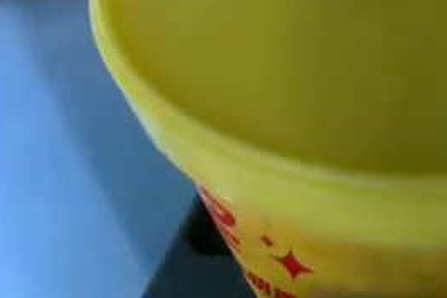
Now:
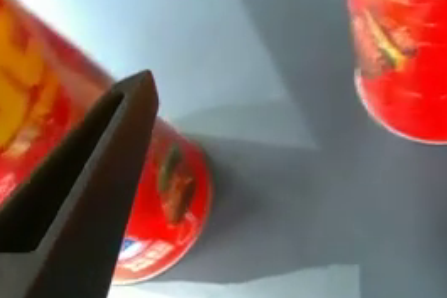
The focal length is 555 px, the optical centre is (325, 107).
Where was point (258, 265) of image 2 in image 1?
out of view
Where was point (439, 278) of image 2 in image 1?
out of view
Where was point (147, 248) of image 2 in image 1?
out of view
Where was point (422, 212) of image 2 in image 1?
out of view
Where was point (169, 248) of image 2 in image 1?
out of view
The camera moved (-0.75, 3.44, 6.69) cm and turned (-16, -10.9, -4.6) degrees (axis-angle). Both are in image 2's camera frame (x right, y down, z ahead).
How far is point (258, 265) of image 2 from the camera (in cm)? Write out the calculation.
Match in image 1: out of view, so can't triangulate
Estimated depth ≈ 21.6 cm
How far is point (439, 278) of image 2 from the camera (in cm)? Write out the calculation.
Match in image 1: out of view, so can't triangulate
Estimated depth ≈ 20.3 cm
